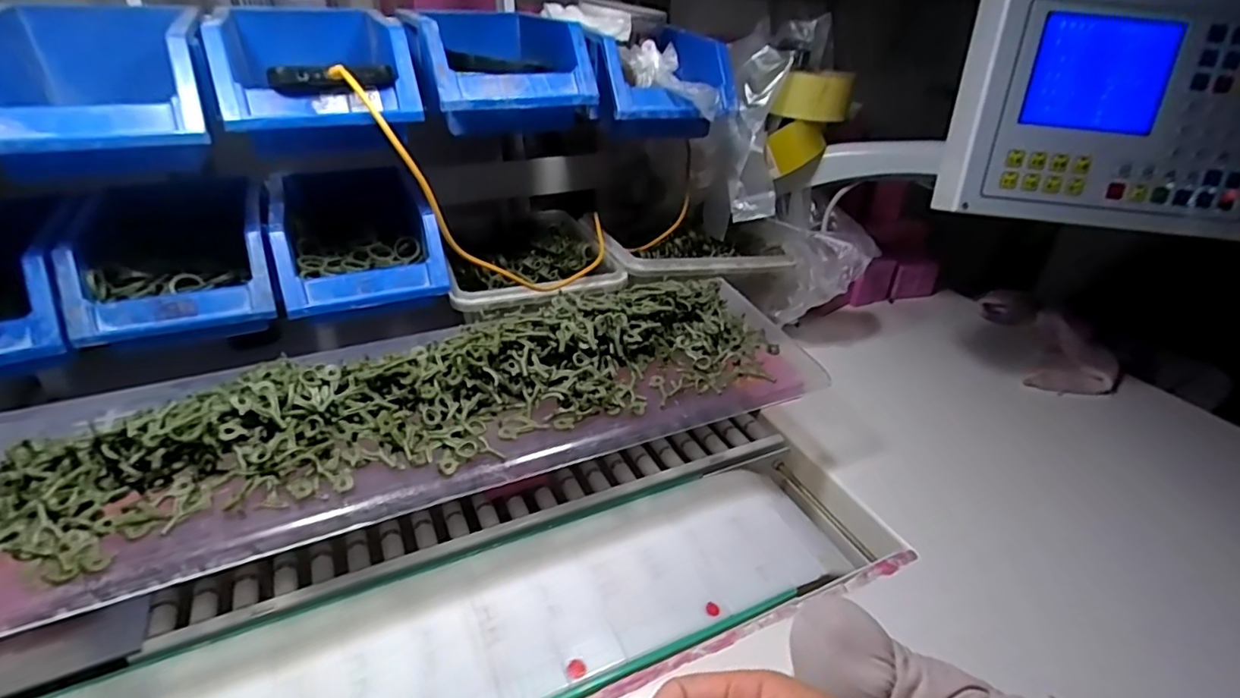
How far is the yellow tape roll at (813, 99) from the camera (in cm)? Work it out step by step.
Opposite edges: (778, 92), (851, 99)
Physical span ≈ 7.8 cm
Span in pixels = sqrt((851 - 778)^2 + (99 - 92)^2) = 73 px
Focal length ≈ 590 px
Depth = focal length * physical span / span in pixels = 590 * 7.8 / 73 = 63.0 cm
